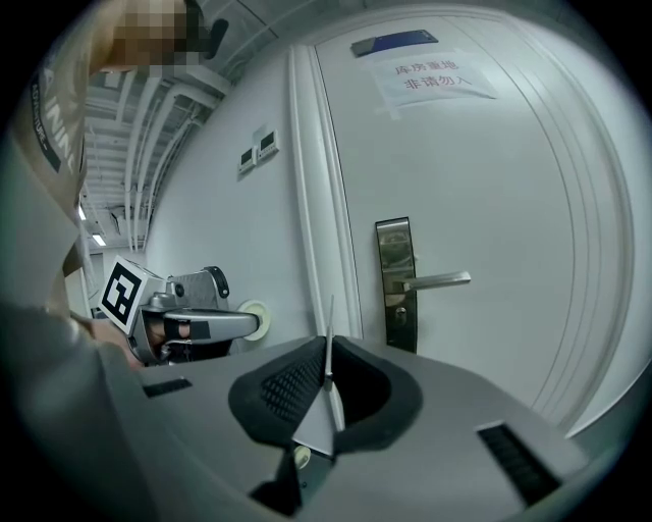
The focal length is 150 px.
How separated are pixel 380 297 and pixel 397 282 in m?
0.053

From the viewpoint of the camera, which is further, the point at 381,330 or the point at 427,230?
the point at 381,330

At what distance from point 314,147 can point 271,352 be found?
44.1 centimetres

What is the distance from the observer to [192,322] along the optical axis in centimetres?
12.1

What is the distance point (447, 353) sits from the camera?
0.881 feet

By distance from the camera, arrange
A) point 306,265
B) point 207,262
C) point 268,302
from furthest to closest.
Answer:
1. point 207,262
2. point 268,302
3. point 306,265

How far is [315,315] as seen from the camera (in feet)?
1.215

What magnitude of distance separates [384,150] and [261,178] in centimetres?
39.0

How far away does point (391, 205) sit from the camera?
303 millimetres

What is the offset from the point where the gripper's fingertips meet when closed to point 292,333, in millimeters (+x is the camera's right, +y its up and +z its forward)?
(-106, -170, 339)

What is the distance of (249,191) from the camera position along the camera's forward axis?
48.7cm

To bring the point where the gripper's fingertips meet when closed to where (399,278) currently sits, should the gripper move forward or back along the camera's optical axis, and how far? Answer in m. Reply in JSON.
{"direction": "forward", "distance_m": 0.194}

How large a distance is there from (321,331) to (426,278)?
0.271 metres

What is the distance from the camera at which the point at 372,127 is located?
0.971 feet

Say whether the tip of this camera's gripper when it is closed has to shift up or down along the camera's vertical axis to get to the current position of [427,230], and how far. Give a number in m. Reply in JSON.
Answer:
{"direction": "up", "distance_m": 0.116}

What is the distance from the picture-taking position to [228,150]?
0.551m

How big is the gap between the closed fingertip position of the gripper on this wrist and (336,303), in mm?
259

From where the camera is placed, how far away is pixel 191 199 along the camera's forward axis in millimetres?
780

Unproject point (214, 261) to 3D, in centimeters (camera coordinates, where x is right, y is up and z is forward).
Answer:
(-54.5, 0.3, 63.1)

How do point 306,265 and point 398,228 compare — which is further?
point 306,265

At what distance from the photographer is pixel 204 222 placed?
2.201 feet

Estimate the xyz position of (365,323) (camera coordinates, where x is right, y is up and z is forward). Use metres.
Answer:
(0.087, -0.149, 0.351)

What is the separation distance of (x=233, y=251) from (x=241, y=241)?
0.069 meters

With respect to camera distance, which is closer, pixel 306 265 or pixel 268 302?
pixel 306 265

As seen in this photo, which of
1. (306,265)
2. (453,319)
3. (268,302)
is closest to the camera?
(453,319)

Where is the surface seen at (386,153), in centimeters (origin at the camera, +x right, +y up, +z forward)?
(12.9, 24.4, 29.2)

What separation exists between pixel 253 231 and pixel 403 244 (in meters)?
0.457
